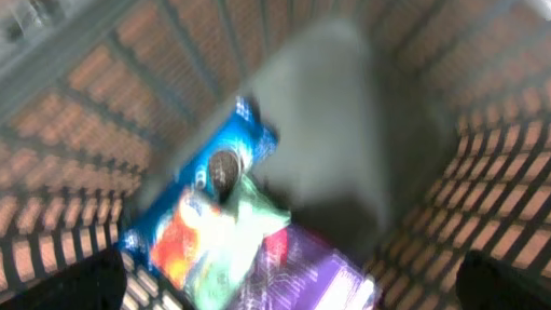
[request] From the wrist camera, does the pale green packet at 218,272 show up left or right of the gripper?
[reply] Left
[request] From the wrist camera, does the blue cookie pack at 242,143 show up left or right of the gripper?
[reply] Left
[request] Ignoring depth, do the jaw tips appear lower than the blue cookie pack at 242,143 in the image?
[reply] Yes
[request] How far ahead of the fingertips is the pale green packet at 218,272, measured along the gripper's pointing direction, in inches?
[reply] 6.9 in
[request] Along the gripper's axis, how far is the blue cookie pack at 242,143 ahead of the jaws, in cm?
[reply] 25.8 cm
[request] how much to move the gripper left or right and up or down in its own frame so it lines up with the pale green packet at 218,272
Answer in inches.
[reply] 2.6 in to the left, 7.3 in down
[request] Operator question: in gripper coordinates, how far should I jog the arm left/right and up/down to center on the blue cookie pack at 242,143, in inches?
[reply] 1.9 in to the left, 3.5 in down
